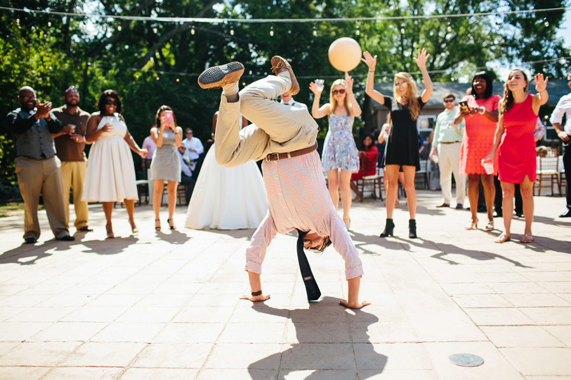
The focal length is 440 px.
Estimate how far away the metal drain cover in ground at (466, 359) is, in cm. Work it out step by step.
Opposite edges: (449, 359), (483, 359)
Real size ≈ 17.3 cm
Apparent size = 483 - 449 = 34 px
Depth = focal length · real size / apparent size = 440 · 17.3 / 34 = 223.9 cm
